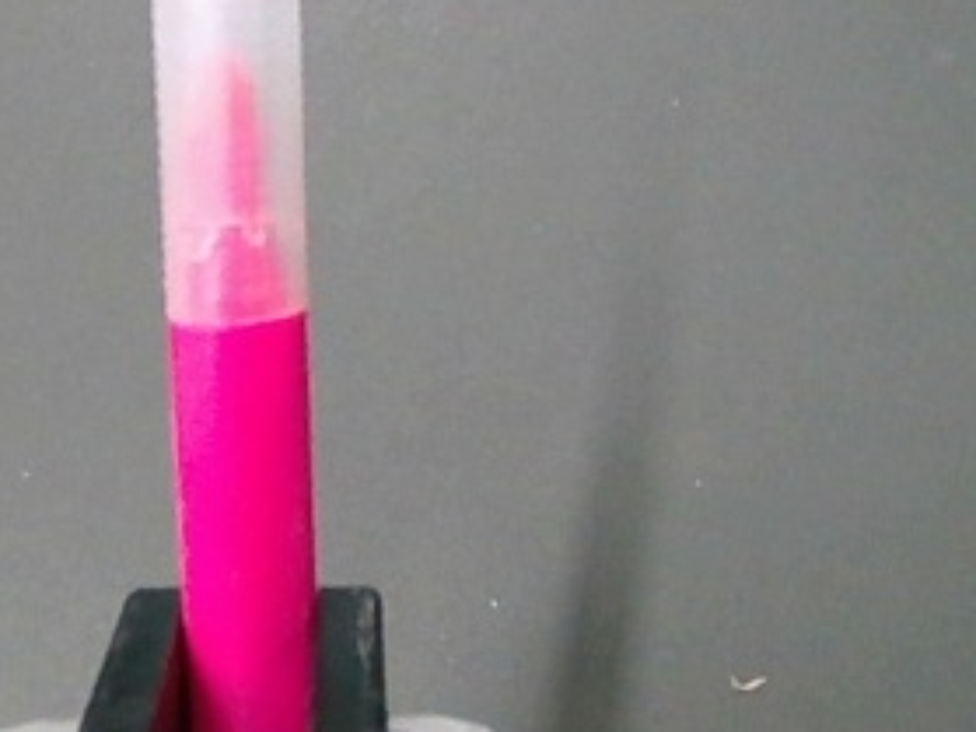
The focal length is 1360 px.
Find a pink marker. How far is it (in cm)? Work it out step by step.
Location: (229, 33)
Edge pixels: (178, 514), (308, 510)
Apparent size = √((308 - 178)² + (514 - 510)²) = 130 px
Physical size ≈ 1.4 cm
Depth = focal length × physical size / apparent size = 1360 × 1.4 / 130 = 14.6 cm
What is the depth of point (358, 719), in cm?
13.1
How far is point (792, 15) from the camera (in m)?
0.420
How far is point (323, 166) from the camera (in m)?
0.401
